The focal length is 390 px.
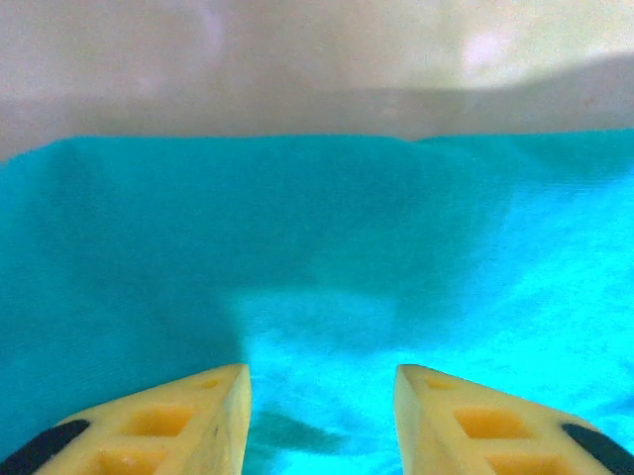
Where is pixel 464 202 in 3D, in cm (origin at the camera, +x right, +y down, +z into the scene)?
(3.0, -0.7, 7.8)

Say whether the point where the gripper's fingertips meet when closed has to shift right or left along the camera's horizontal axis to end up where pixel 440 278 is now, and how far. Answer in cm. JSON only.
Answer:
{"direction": "right", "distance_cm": 2.6}

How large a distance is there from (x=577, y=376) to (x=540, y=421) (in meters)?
0.048

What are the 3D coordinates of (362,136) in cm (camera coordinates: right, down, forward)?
(0.9, -1.9, 7.5)

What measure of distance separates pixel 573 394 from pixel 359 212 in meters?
0.080

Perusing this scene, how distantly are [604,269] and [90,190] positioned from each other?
0.110 meters

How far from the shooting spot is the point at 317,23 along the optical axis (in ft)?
0.238

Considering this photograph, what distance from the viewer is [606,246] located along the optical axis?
0.084m

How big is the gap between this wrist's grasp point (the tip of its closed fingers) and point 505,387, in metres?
0.051

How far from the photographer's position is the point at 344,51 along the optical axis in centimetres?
7.5

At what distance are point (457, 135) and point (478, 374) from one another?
0.062 metres

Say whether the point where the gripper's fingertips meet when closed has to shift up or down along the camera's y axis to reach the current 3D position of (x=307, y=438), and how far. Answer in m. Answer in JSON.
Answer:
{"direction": "down", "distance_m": 0.027}

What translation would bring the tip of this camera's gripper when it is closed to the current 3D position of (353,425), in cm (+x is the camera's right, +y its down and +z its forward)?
(0.9, 2.2, 1.1)

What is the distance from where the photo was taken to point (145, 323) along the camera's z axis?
0.084 m

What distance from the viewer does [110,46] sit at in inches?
2.78

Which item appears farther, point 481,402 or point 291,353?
point 291,353

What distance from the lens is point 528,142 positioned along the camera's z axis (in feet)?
0.254

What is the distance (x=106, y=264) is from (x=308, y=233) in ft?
0.137

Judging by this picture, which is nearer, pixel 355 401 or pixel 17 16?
pixel 17 16

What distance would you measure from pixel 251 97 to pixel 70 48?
1.31 inches

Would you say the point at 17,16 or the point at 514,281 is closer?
the point at 17,16

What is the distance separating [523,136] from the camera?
3.06 inches

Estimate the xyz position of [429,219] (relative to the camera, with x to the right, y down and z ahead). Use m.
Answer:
(0.023, -0.004, 0.080)

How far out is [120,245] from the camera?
7.8cm

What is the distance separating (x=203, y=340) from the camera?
0.290ft
